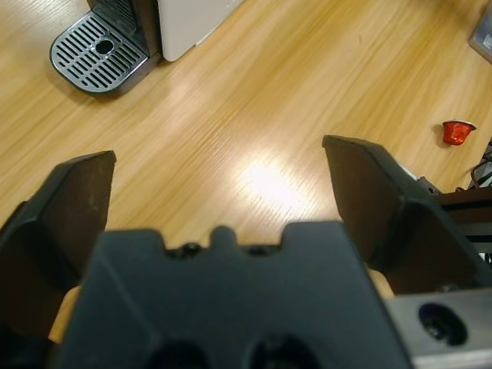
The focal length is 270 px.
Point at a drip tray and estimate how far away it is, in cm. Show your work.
Location: (94, 56)
Endpoints: (65, 31), (124, 82)
Apparent span = sqrt((124 - 65)^2 + (82 - 31)^2) = 78 px
Physical span ≈ 8.4 cm
Distance from the camera = focal length * physical span / apparent span = 270 * 8.4 / 78 = 29.1 cm
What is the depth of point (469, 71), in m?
0.392
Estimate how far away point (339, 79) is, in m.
0.355
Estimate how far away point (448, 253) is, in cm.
6.8
